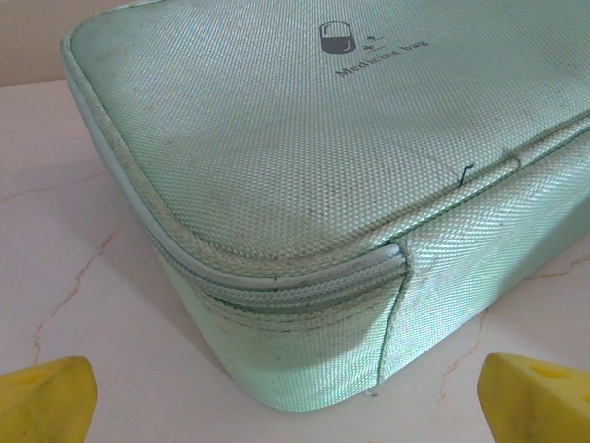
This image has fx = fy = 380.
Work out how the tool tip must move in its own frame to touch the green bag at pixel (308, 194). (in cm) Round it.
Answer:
right 1; up 3; forward 3
